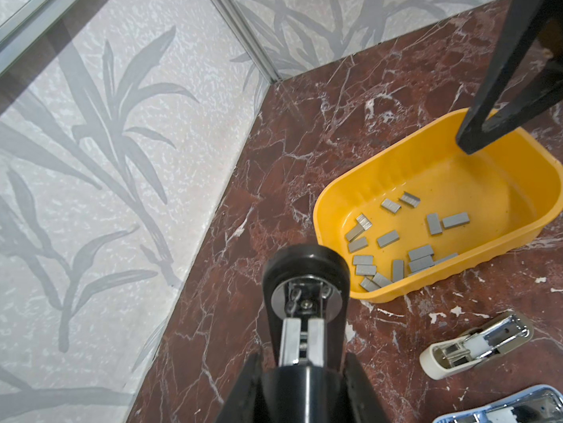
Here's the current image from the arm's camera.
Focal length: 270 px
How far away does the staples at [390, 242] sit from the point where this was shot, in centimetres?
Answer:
34.2
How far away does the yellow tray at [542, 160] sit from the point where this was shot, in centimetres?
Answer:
23.1
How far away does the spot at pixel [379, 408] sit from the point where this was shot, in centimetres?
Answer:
6.4
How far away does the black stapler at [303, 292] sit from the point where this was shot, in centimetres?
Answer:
10.0
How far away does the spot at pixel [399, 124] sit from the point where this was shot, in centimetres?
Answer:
43.7
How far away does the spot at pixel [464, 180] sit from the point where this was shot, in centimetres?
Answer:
32.5
